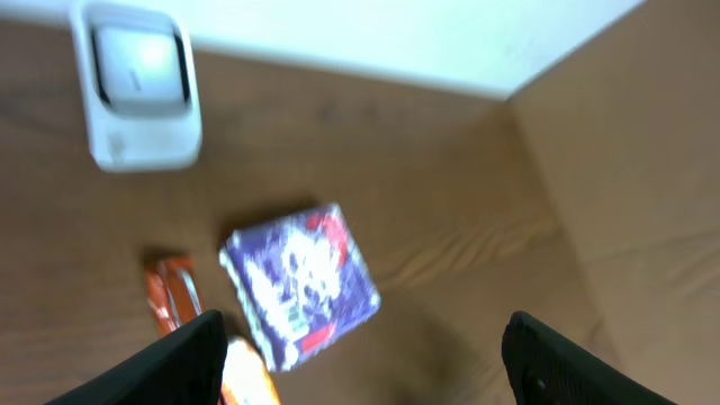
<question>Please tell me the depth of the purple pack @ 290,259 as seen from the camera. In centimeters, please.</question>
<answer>34.5 centimetres.</answer>
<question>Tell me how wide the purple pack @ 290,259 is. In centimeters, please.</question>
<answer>13.0 centimetres.</answer>
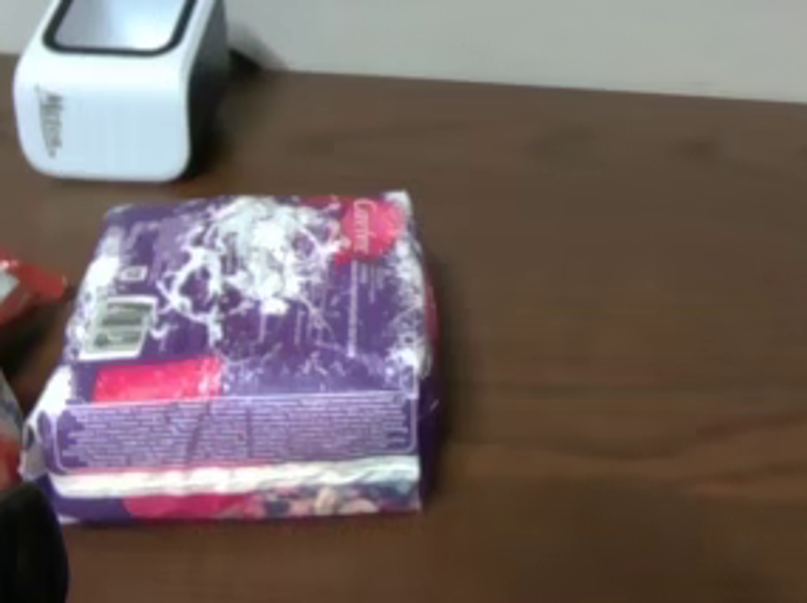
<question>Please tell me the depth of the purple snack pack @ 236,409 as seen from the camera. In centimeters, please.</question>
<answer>27.0 centimetres.</answer>
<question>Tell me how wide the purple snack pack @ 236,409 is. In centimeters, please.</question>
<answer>11.1 centimetres.</answer>
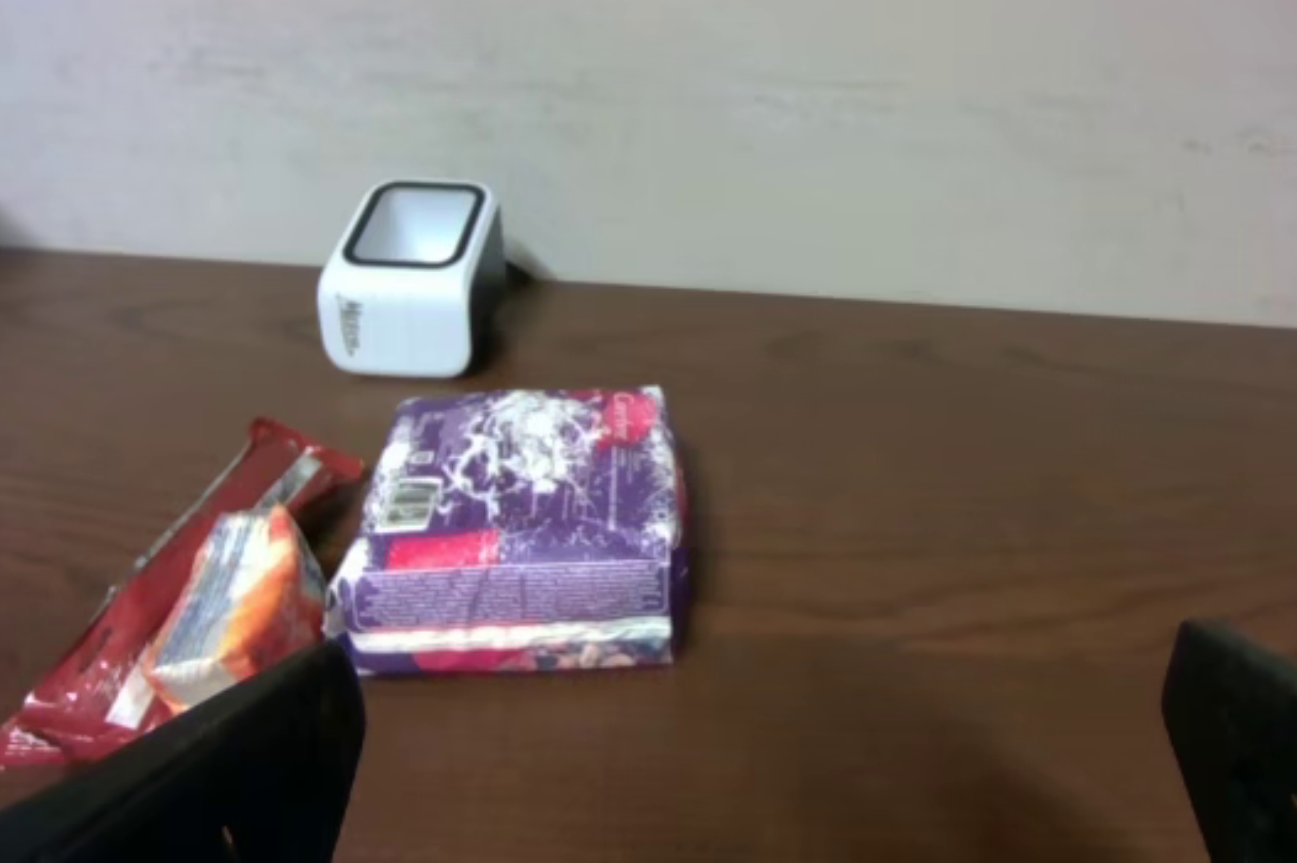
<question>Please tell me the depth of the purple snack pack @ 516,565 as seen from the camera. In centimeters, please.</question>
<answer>27.0 centimetres.</answer>
